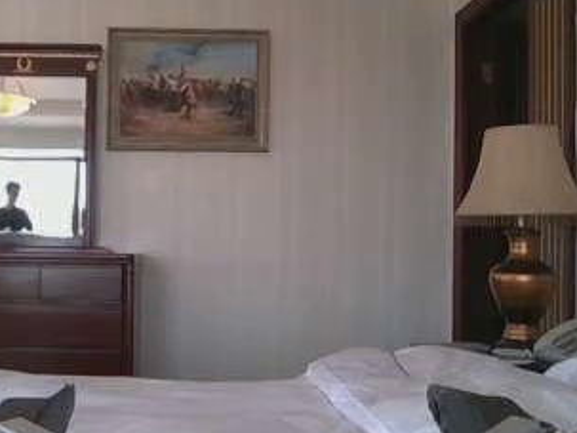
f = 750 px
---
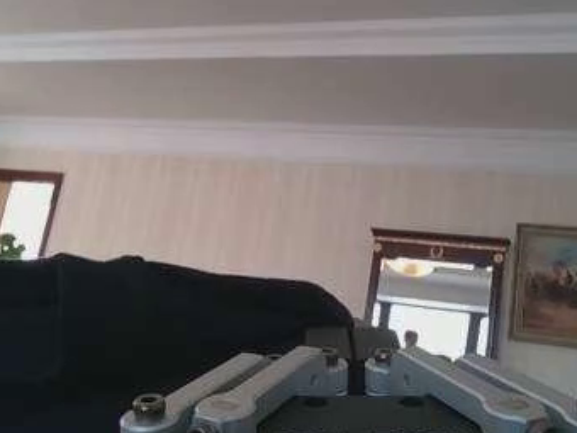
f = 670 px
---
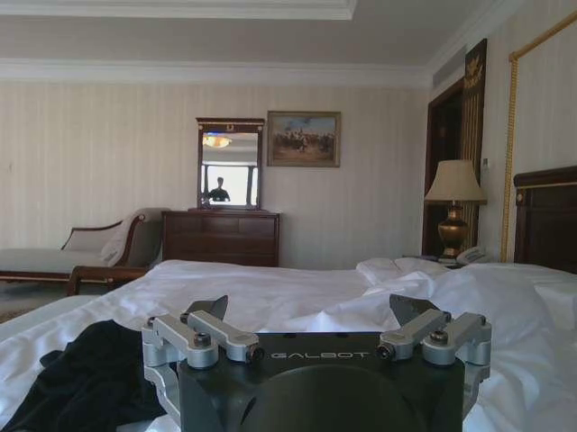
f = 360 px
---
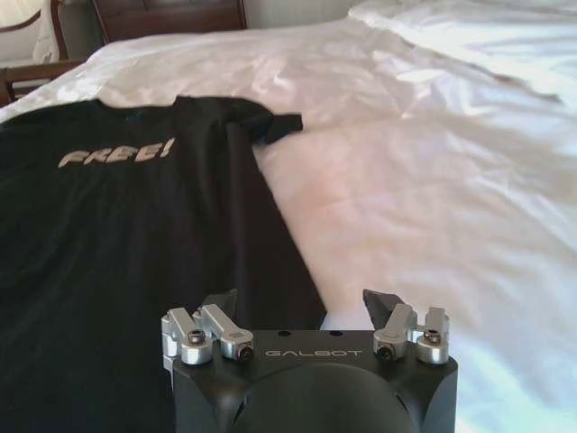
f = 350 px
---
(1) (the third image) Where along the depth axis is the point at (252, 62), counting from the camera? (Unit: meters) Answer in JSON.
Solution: {"value_m": 3.78}
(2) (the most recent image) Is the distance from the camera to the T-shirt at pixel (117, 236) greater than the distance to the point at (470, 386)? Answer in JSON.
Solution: {"value": true}
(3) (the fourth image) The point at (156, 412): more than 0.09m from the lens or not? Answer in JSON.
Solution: {"value": true}
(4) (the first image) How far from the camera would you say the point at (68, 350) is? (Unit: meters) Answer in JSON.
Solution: {"value_m": 3.07}
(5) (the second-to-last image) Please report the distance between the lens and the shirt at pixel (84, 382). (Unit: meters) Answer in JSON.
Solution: {"value_m": 0.60}
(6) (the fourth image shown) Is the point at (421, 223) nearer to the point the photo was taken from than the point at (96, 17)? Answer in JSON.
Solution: {"value": true}
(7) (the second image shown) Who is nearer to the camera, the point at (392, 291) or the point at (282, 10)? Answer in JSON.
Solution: {"value": "point at (282, 10)"}
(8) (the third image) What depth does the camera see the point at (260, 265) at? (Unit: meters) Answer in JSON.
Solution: {"value_m": 3.43}
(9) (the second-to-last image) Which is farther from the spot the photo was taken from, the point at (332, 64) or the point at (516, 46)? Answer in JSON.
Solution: {"value": "point at (332, 64)"}
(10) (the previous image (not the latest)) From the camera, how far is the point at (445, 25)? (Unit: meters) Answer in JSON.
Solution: {"value_m": 2.93}
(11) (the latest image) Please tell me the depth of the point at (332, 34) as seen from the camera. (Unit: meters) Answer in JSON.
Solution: {"value_m": 1.17}
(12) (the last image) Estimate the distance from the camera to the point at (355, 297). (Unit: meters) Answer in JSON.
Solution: {"value_m": 0.28}
